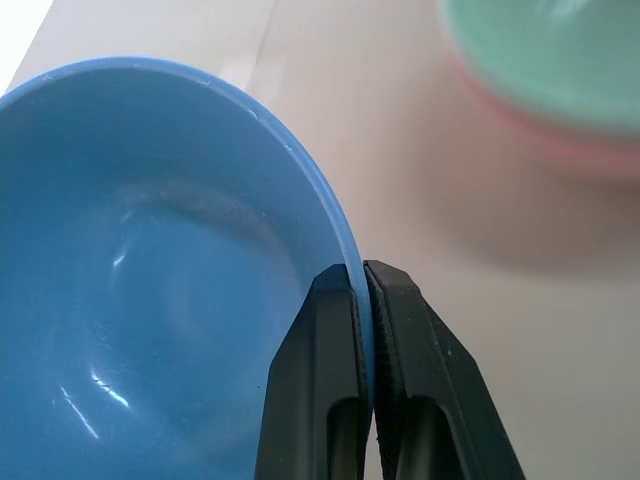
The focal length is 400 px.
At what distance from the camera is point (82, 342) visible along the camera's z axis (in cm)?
14.4

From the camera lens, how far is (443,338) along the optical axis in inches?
2.64

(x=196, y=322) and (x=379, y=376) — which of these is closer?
(x=379, y=376)

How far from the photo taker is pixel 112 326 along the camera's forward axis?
0.14 meters

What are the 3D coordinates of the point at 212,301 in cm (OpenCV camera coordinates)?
(-3.6, 2.0, 13.2)

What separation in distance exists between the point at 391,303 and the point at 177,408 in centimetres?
10.0

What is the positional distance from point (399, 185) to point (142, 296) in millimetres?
145

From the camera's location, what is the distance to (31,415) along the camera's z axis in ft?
0.45

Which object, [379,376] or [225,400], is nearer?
[379,376]

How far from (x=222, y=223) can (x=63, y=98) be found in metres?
0.06

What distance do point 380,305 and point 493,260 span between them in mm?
134

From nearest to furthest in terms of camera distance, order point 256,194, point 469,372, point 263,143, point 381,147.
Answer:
point 469,372
point 263,143
point 256,194
point 381,147

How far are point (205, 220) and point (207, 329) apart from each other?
37 millimetres

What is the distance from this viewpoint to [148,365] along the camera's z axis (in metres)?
0.14

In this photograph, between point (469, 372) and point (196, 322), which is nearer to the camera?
point (469, 372)

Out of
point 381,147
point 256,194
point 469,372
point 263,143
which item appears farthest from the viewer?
point 381,147

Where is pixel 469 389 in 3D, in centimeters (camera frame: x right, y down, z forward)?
(2.3, 2.3, 6.1)

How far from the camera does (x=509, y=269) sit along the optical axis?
0.591 ft

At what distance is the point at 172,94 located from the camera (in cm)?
9.3

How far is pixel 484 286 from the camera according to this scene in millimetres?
183

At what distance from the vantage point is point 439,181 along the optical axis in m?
0.21

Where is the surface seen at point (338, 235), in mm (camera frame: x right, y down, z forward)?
(4, -1, 79)

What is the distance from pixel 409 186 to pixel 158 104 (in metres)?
0.15
